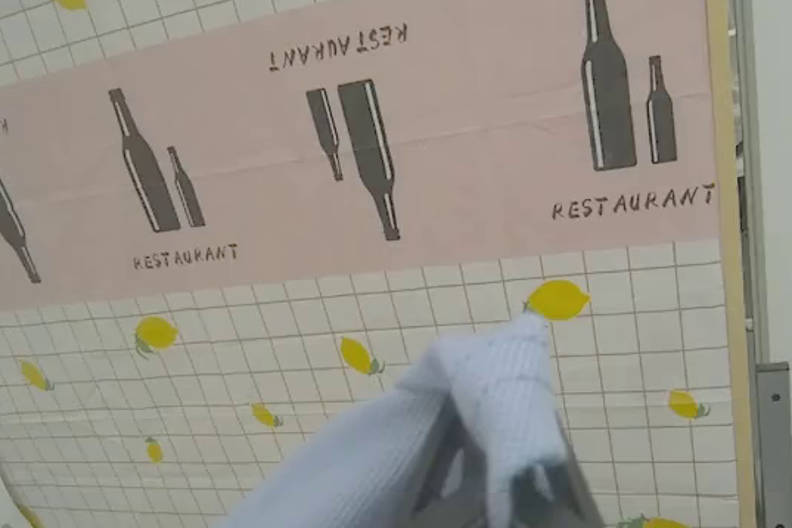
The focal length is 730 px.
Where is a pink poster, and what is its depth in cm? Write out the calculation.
Pixel: (456, 115)
Endpoints: (267, 19), (294, 277)
Apparent size = sqrt((294 - 267)**2 + (277 - 19)**2) = 259 px
Actual size ~ 30.9 cm
Distance from the camera = focal length * actual size / apparent size = 730 * 30.9 / 259 = 87.1 cm
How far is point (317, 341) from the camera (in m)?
0.983
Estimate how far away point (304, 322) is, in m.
0.977
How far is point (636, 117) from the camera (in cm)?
75.2
